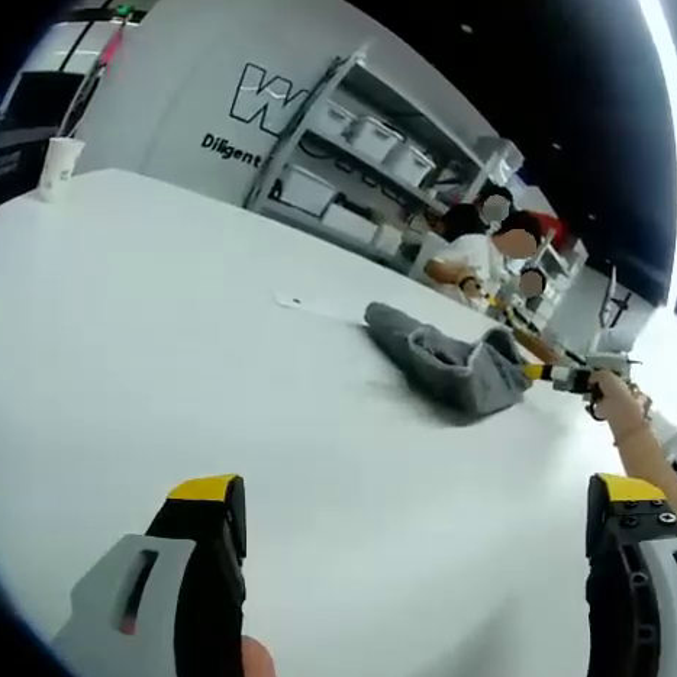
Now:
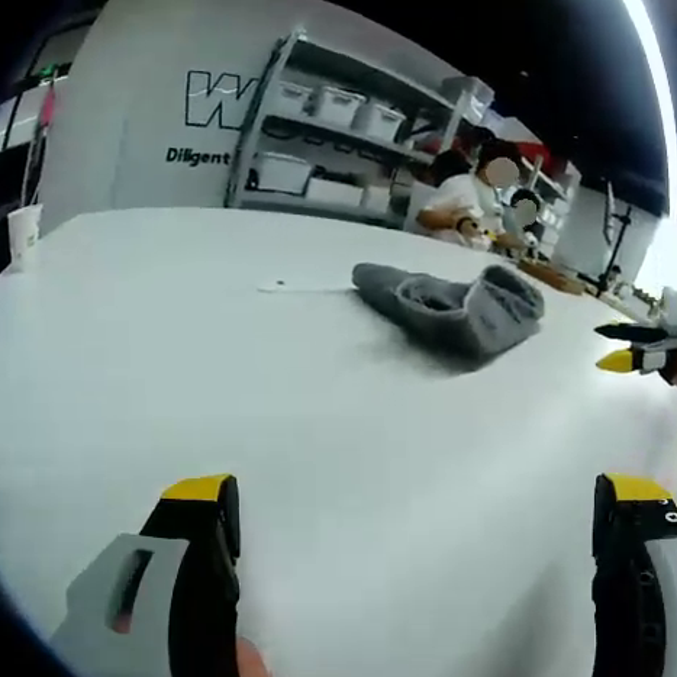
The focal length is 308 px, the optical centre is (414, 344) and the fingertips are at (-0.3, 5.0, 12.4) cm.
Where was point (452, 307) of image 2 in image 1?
[457, 363]
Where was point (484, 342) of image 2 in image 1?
[479, 402]
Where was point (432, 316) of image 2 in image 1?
[440, 369]
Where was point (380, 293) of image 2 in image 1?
[391, 335]
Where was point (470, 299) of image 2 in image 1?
[474, 359]
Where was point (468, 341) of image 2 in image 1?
[465, 398]
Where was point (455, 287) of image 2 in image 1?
[460, 345]
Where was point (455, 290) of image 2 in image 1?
[461, 348]
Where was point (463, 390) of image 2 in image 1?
[453, 443]
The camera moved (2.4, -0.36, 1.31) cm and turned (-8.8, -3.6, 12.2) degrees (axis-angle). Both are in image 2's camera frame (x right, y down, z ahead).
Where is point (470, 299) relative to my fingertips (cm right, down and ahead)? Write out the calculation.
In image 1: (474, 359)
Lens distortion: small
With the camera's turn undone = (474, 359) rotated by (8.8, 3.6, -12.2) degrees = (492, 296)
Disparity in x = 492 - 470 = 22 px
Pixels from centre = 492 - 414 = 78 px
Depth = (focal length × move right - pixels from centre × move ahead) / disparity = (308 × 2.4 - 78 × 1.31) / 22 = (739.2 - 102.18) / 22 = 637.02 / 22 = 29.0 cm
Right of the camera = (x - centre x) × depth / focal length = (470 - 414) × 29.0 / 308 = 5.3 cm
Down from the camera = (y - centre y) × depth / focal length = (299 - 344) × 29.0 / 308 = -4.2 cm
From the fingertips = (right, down, depth) - fingertips = (5.3, -4.2, 29.0) - (-0.3, 5.0, 12.4) = (5.6, -9.2, 16.6) cm
If I closed now, would that point be between the fingertips? no
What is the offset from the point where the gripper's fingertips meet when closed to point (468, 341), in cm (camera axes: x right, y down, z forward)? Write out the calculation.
In image 1: (465, 398)
Lens distortion: small
With the camera's turn undone = (465, 398) rotated by (8.8, 3.6, -12.2) degrees = (490, 337)
Disparity in x = 490 - 468 = 22 px
Pixels from centre = 490 - 414 = 76 px
Depth = (focal length × move right - pixels from centre × move ahead) / disparity = (308 × 2.4 - 76 × 1.31) / 22 = (739.2 - 99.56) / 22 = 639.64 / 22 = 29.1 cm
Right of the camera = (x - centre x) × depth / focal length = (468 - 414) × 29.1 / 308 = 5.1 cm
Down from the camera = (y - centre y) × depth / focal length = (341 - 344) × 29.1 / 308 = -0.3 cm
From the fingertips = (right, down, depth) - fingertips = (5.1, -0.3, 29.1) - (-0.3, 5.0, 12.4) = (5.4, -5.3, 16.7) cm
If I closed now, would that point be between the fingertips? no
